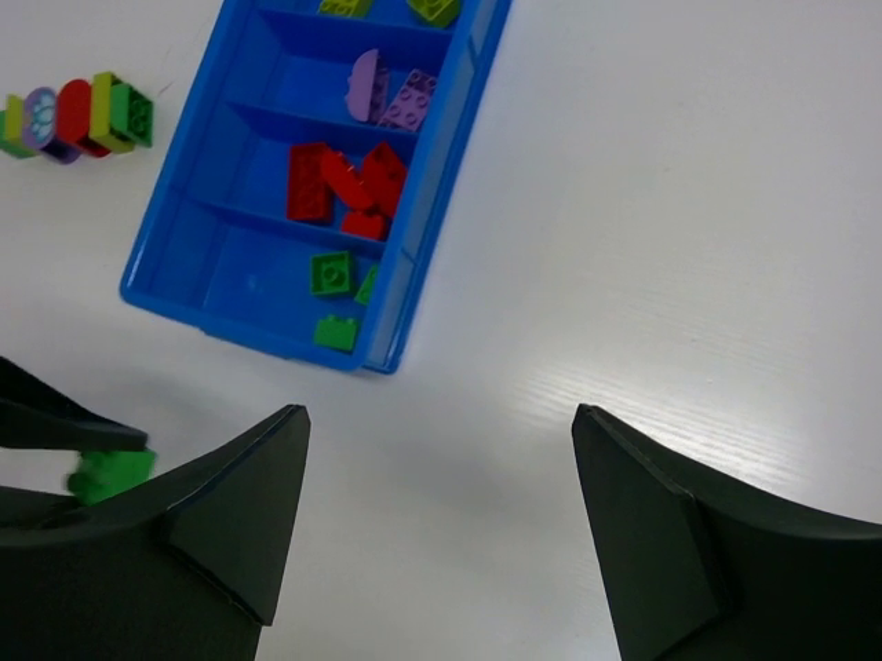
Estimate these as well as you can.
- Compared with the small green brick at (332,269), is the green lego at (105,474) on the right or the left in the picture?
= left
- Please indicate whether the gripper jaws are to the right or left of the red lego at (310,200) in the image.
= right
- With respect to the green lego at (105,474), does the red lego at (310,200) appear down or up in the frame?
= up
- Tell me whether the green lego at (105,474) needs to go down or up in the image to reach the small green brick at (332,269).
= up
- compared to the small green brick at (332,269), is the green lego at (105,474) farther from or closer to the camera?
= closer
